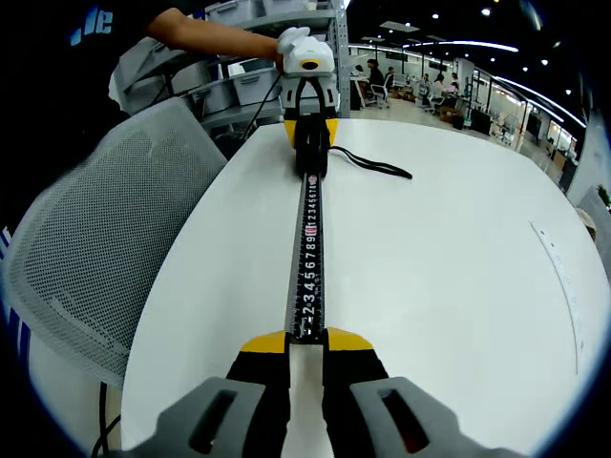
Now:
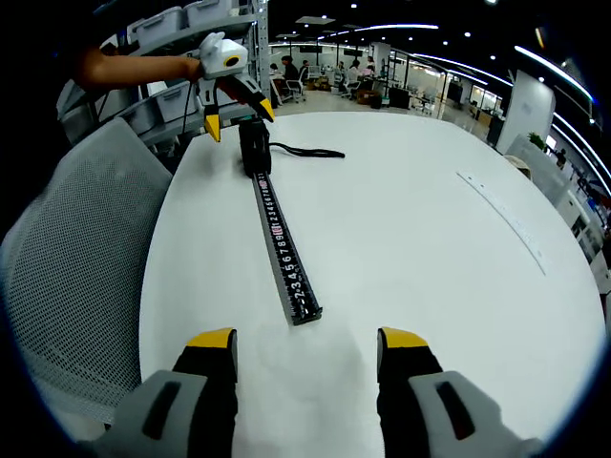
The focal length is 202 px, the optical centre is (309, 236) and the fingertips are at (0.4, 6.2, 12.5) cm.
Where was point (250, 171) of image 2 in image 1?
[302, 169]
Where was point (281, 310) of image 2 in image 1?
[283, 321]
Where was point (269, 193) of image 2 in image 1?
[316, 189]
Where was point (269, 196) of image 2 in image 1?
[315, 192]
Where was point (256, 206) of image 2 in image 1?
[297, 203]
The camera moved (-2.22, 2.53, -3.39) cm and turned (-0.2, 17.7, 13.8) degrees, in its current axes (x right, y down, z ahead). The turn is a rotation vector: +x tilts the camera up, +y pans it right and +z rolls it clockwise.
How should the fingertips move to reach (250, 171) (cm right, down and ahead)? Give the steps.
Same point in image 1: (302, 169)
Lens distortion: too large to triangulate
Estimated depth ~ 29.8 cm
Right of the camera ~ -9.3 cm
Down from the camera ~ -10.3 cm
Offset = (right, down, depth) - fingertips = (-9.3, -10.3, 29.8) - (0.4, 6.2, 12.5) = (-9.7, -16.5, 17.3) cm
Is that point where the fingertips would close? no
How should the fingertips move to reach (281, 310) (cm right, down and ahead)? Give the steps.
Same point in image 1: (283, 321)
Lens distortion: too large to triangulate
Estimated depth ~ 16.7 cm
Right of the camera ~ -2.5 cm
Down from the camera ~ 6.5 cm
Offset = (right, down, depth) - fingertips = (-2.5, 6.5, 16.7) - (0.4, 6.2, 12.5) = (-2.9, 0.3, 4.2) cm
Is that point where the fingertips would close? no
